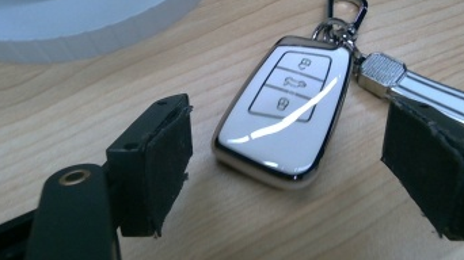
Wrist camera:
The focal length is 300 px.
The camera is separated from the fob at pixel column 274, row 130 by 11 centimetres.
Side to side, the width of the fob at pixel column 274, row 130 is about 4 centimetres.
